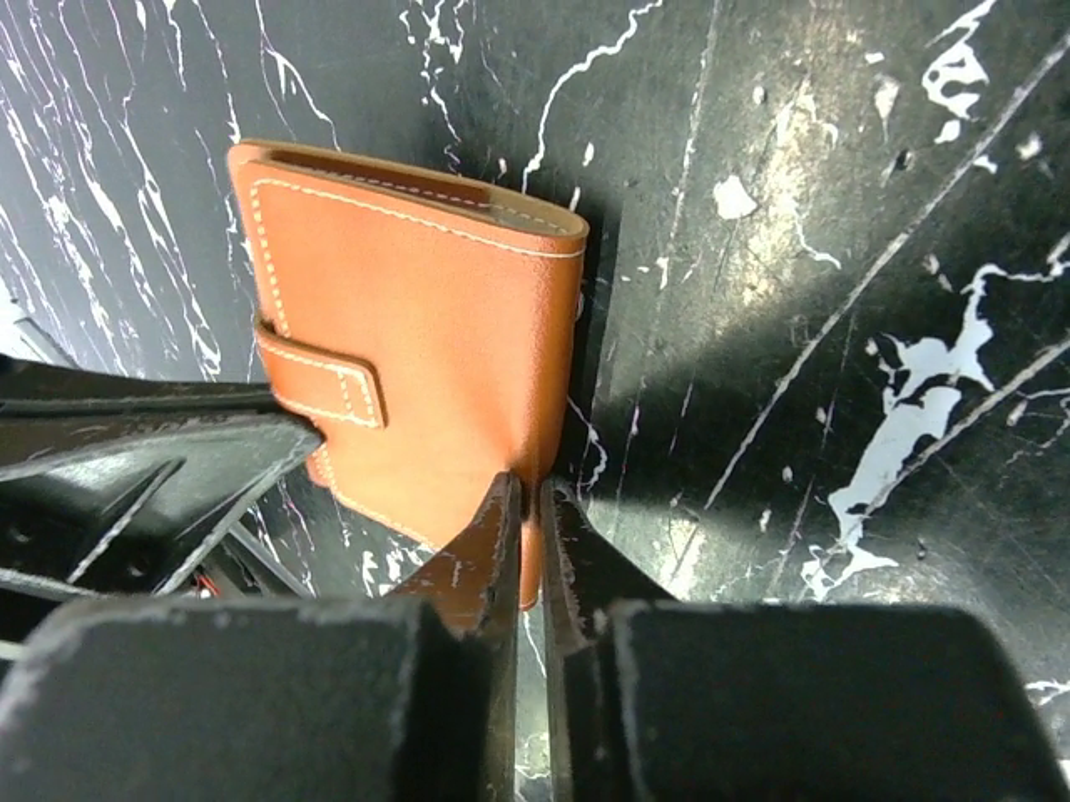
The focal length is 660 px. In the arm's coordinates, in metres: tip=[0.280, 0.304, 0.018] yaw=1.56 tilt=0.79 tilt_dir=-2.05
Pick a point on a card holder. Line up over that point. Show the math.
Card holder: pixel (418, 318)
Where the gripper would land: (555, 478)
Offset right in the image ≈ -0.018 m
Offset up in the image ≈ 0.042 m
Image right, in the arm's axes = (cos(yaw), sin(yaw)) = (cos(1.56), sin(1.56)) = (0.011, 1.000)
Image up, in the arm's axes = (-sin(yaw), cos(yaw)) = (-1.000, 0.011)
Move = offset right * image right + offset up * image up = -0.018 * (0.011, 1.000) + 0.042 * (-1.000, 0.011) = (-0.042, -0.018) m
New position = tip + move = (0.280, 0.304) + (-0.042, -0.018) = (0.238, 0.286) m
Length of the move = sqrt((-0.042)^2 + (-0.018)^2) = 0.046 m
Lined up already (within 0.02 m)? 0.046 >= 0.02, so no
